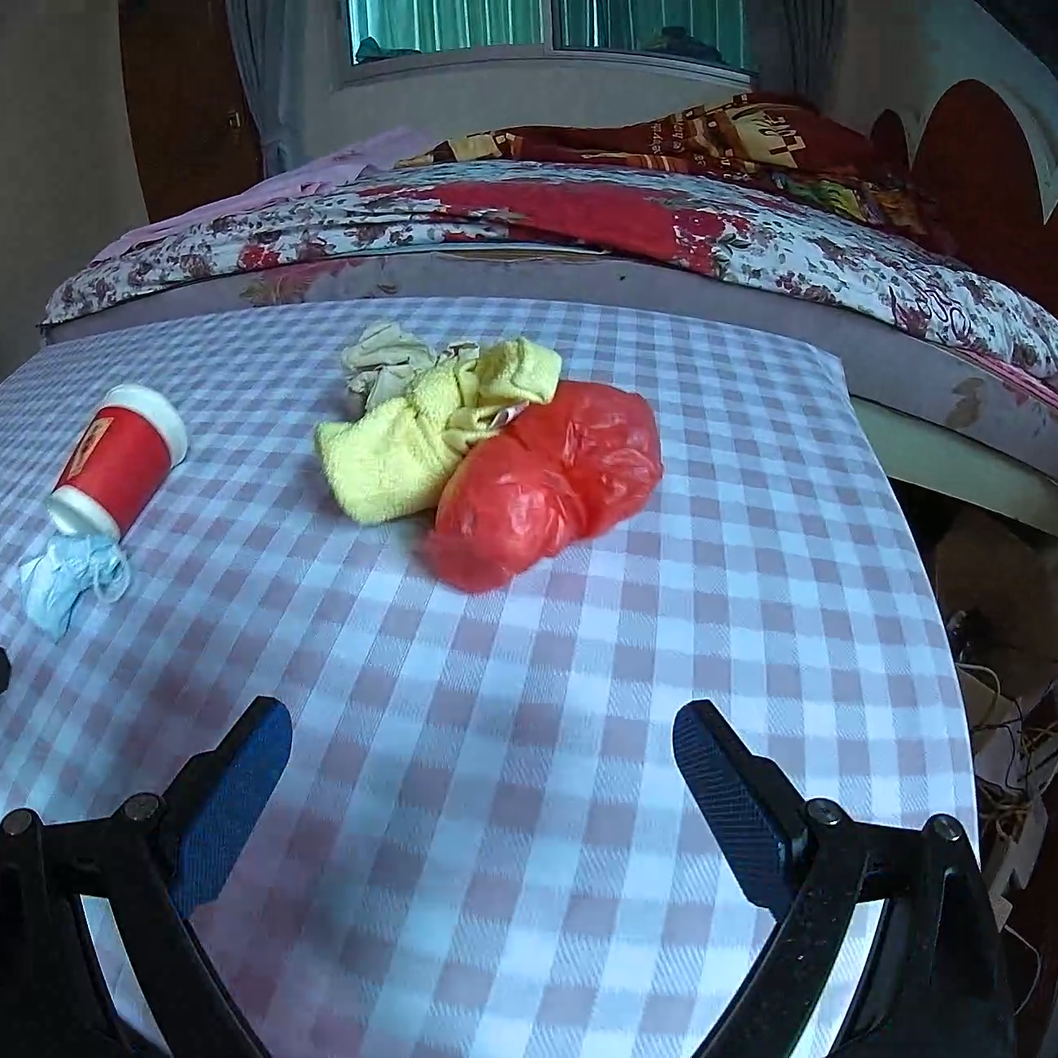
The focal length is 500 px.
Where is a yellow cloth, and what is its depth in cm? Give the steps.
Location: (386, 465)
Edge pixels: (331, 488), (560, 371)
Size in the image = √((560 − 331)² + (488 − 371)²) = 257 px
True size ≈ 9.8 cm
Depth = focal length × true size / size in the image = 500 × 9.8 / 257 = 19.1 cm
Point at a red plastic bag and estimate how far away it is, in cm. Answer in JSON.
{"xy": [577, 465], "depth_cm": 17.2}
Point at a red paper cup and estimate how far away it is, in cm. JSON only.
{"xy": [120, 461], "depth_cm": 21.0}
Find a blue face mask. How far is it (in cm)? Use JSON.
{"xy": [75, 563], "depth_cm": 18.8}
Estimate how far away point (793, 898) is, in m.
0.051
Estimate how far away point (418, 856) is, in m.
0.128
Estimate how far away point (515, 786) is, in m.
0.141
